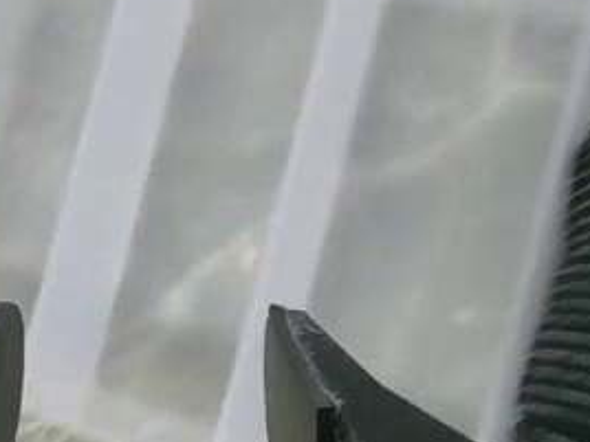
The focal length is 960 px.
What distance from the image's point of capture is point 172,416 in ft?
1.136

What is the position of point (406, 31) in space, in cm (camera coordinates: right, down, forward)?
(3.7, -6.5, 33.1)

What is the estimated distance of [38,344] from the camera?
34.6cm

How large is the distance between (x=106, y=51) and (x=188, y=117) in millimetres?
40

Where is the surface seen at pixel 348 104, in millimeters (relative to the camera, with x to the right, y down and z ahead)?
(18, -41, 336)

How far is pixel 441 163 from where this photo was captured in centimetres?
32.6

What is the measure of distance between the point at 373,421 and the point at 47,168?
295 mm

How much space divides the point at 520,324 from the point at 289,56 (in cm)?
12.2

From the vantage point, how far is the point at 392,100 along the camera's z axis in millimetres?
332

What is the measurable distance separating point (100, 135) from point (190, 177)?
0.039 metres

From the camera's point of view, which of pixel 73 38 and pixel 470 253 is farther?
pixel 73 38

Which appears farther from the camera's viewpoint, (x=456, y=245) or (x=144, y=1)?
(x=144, y=1)

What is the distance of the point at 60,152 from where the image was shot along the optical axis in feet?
1.208

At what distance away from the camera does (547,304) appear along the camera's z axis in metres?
0.269

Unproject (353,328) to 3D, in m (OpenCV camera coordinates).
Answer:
(0.019, 0.036, 0.330)

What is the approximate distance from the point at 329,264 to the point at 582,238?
0.314 feet

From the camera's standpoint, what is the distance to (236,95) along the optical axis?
0.350m

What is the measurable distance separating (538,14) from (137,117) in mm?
145

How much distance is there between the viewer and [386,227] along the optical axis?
1.081 feet

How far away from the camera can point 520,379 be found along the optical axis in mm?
269
